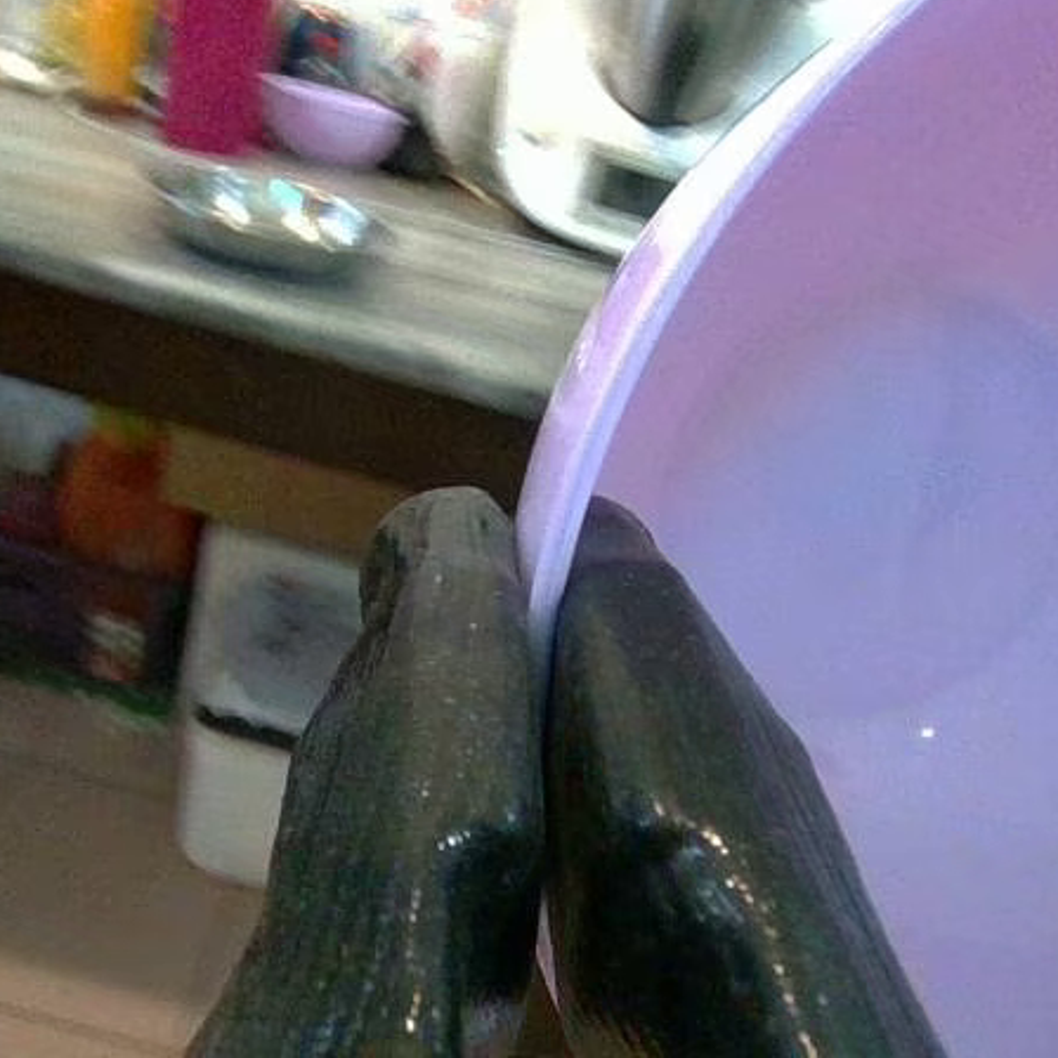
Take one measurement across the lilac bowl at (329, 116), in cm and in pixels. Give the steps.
Real size ~ 6.9 cm
Edges: (319, 162), (336, 91)
Size in pixels = sqrt((336 - 319)**2 + (162 - 91)**2) = 73 px
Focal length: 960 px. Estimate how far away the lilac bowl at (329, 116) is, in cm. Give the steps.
Depth = focal length * real size / size in pixels = 960 * 6.9 / 73 = 90.7 cm
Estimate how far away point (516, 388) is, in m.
0.52
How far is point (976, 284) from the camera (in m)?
0.12
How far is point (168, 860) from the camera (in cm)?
103.2
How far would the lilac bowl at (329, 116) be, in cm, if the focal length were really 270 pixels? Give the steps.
Depth = focal length * real size / size in pixels = 270 * 6.9 / 73 = 25.5 cm
